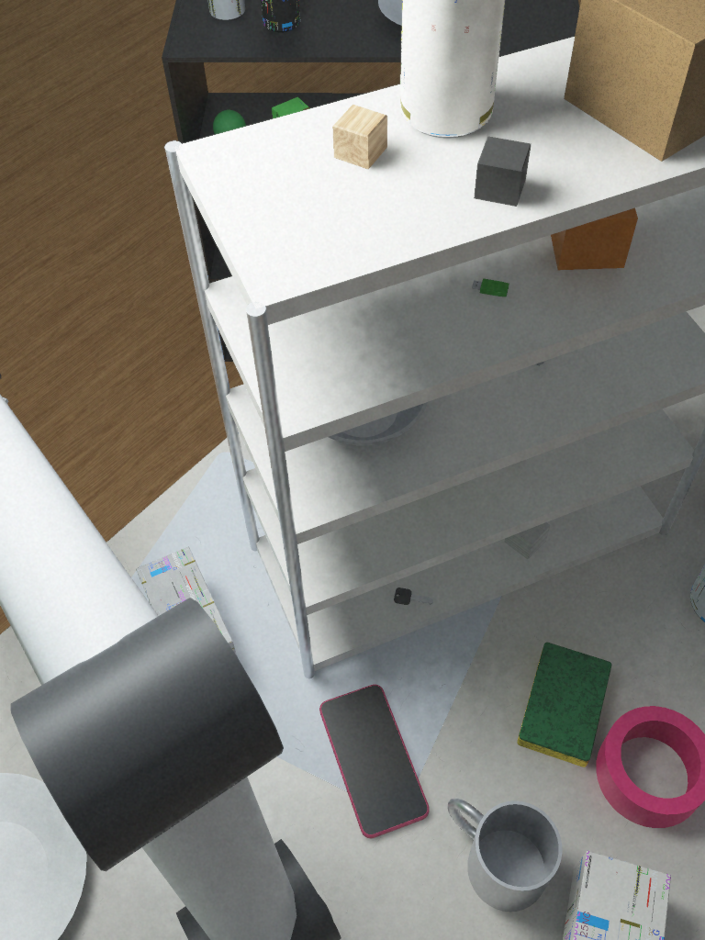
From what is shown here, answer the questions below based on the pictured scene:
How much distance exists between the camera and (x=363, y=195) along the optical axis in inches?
25.53

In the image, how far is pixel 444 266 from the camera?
63.0 cm

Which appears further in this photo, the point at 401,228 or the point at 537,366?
the point at 537,366

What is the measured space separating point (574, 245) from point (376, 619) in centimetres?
47.4

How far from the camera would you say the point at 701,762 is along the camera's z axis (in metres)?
0.94

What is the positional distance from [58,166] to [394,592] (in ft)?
7.21

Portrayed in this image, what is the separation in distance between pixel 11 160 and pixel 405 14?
2.51 meters

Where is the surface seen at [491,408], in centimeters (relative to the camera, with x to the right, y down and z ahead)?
(12.7, -5.7, 88.6)

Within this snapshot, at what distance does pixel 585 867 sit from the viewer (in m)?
0.86

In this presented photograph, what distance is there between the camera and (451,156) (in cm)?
67.0

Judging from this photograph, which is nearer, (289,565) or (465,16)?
(465,16)

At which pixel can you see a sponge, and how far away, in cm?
(565, 704), 99.7 cm

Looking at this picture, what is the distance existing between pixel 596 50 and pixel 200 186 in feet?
0.93

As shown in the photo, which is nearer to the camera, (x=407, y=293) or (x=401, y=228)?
(x=401, y=228)

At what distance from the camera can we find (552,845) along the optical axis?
88.2cm

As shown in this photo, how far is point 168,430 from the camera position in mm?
2255

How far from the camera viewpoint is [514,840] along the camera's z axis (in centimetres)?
94.2

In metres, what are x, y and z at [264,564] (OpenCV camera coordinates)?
(-0.100, 0.107, 1.107)

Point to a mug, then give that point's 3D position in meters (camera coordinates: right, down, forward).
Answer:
[509, 852], at (0.152, 0.368, 0.935)
